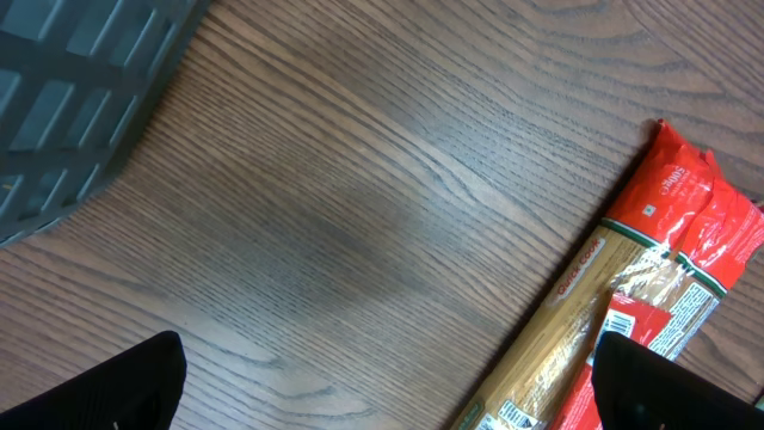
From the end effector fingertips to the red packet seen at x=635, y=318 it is 17.7 cm.
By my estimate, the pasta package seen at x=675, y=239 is 20.9 cm from the camera.
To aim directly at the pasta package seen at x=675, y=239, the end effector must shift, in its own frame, down.
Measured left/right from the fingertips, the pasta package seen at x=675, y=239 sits 15.9 cm to the right.
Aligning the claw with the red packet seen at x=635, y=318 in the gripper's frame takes 13.6 cm to the right and 6.8 cm down.
